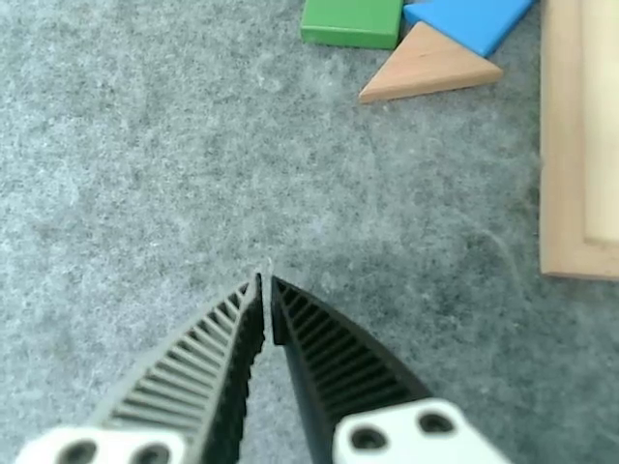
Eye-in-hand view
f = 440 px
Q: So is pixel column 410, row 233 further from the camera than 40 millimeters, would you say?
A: yep
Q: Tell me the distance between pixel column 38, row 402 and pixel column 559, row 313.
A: approx. 109 millimeters
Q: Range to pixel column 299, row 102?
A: approx. 99 millimeters
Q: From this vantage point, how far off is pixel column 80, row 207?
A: approx. 101 millimeters
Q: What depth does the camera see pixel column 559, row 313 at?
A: approx. 86 millimeters
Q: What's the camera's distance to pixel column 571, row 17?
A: approx. 88 millimeters
